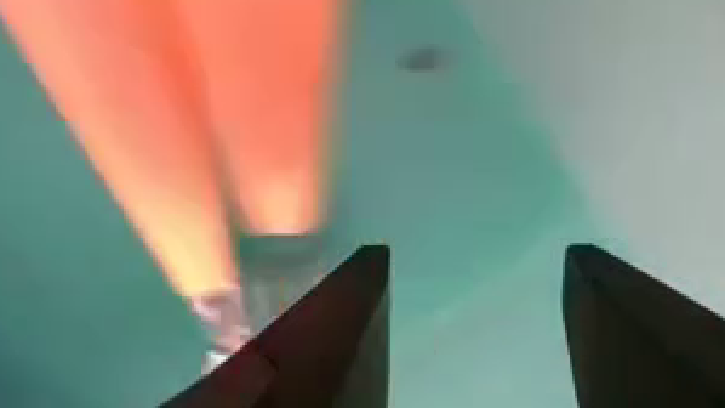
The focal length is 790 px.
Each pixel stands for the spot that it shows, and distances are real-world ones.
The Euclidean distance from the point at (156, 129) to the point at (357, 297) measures 8.4 centimeters.
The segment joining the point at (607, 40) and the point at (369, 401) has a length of 12.1 centimeters.
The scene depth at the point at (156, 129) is 15.7 centimeters.
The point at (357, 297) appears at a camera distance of 8.7 centimeters.
